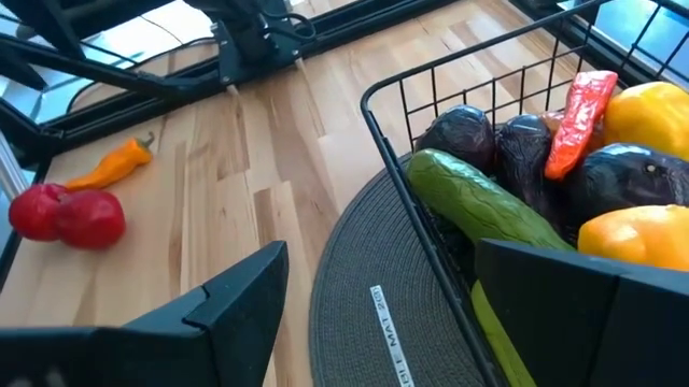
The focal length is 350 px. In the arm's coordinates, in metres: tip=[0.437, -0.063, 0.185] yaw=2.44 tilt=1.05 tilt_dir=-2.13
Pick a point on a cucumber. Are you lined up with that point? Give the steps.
Cucumber: pixel (479, 204)
Spot straight below the gripper: (428, 375)
Error right in the image ≈ 0.045 m
Error up in the image ≈ 0.064 m
Image right, in the arm's axes = (cos(yaw), sin(yaw)) = (cos(2.44), sin(2.44)) = (-0.764, 0.645)
Image up, in the arm's axes = (-sin(yaw), cos(yaw)) = (-0.645, -0.764)
Move = error right × image right + error up × image up = 0.045 × (-0.764, 0.645) + 0.064 × (-0.645, -0.764) = (-0.076, -0.020) m
Goal = tip + move = (0.437, -0.063) + (-0.076, -0.020) = (0.361, -0.083) m
Length of the move = √((-0.076)² + (-0.020)²) = 0.079 m
Lined up (within 0.02 m)? 0.079 ≥ 0.02, so no
